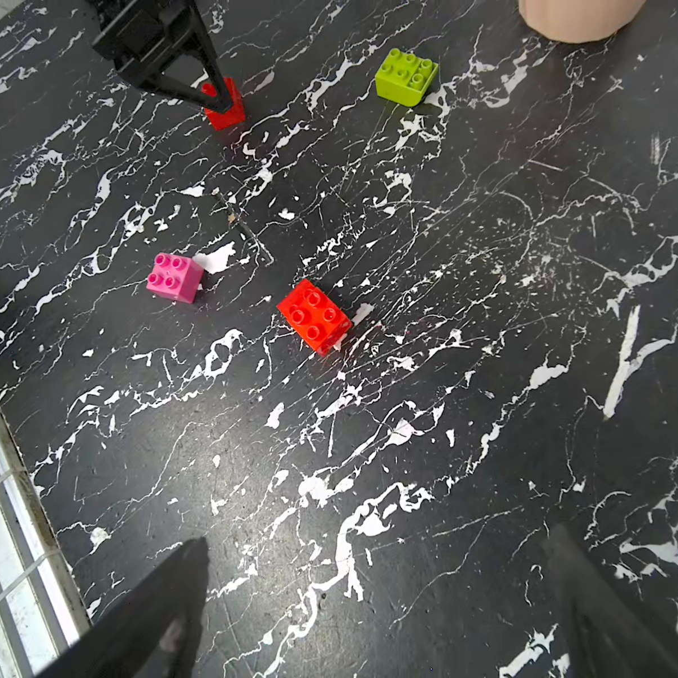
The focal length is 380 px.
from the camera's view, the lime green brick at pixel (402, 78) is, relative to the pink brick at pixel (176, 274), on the right.
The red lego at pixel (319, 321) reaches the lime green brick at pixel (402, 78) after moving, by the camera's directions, 6.2 centimeters right, 20.3 centimeters up and 7.0 centimeters forward.
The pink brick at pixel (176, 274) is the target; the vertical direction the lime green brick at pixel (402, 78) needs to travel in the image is down.
